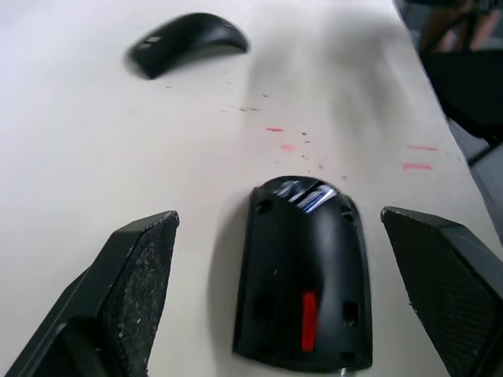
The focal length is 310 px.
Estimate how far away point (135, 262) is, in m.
0.07
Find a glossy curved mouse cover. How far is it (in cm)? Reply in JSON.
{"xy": [192, 31], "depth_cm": 27.8}
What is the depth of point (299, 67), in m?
0.29
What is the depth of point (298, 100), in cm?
25.4
